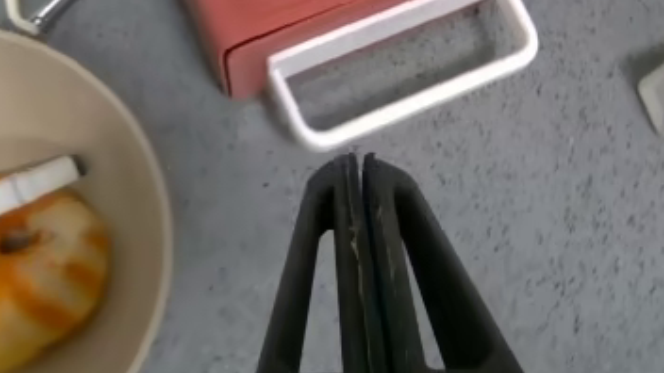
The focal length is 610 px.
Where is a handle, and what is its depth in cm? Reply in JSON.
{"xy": [380, 27], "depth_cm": 32.9}
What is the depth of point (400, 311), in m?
0.088
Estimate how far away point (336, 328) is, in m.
0.346
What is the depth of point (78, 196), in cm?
33.0
